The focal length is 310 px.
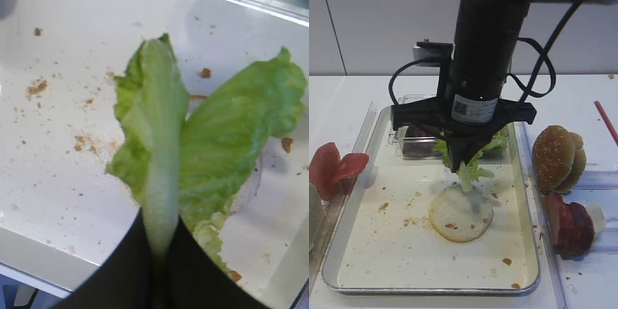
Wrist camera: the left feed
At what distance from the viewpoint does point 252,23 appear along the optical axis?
0.580 feet

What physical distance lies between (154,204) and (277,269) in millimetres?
169

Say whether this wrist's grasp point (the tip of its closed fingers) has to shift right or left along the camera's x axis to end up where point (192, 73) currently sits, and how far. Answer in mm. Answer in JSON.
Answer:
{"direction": "right", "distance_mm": 21}

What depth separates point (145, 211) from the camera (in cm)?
9.5

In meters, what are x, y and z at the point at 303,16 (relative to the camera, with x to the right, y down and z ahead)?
(0.082, -0.076, 0.171)

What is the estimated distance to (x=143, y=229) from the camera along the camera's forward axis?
97mm

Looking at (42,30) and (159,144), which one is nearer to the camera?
(159,144)

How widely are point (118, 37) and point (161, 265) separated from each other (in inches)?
5.75

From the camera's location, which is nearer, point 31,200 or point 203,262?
point 203,262

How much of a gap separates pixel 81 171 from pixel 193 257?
0.520ft

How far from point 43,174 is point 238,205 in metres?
0.14

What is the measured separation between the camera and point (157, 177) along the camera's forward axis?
9.2cm

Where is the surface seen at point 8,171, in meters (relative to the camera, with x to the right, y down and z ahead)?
(-0.109, 0.013, 0.239)

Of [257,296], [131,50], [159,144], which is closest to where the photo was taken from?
[159,144]

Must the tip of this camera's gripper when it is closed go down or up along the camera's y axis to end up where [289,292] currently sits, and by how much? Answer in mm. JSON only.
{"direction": "down", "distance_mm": 64}

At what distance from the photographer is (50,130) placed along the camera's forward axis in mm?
221

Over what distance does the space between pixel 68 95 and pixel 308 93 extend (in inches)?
5.91

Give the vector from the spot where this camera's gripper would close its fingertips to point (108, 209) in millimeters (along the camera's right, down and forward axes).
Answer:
(-35, 11, 113)

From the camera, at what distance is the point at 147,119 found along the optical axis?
9.2cm

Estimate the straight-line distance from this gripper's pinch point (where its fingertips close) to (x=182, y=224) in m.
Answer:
0.02

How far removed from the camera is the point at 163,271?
0.306ft

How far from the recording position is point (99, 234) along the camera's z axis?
242 mm

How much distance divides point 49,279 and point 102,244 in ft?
0.15

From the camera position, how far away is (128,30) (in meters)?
0.19

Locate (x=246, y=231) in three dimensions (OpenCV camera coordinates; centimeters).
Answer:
(6.3, 5.3, 21.7)

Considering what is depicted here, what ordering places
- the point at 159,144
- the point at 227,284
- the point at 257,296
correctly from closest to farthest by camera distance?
the point at 227,284 < the point at 159,144 < the point at 257,296

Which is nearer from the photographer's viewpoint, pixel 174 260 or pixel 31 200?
pixel 174 260
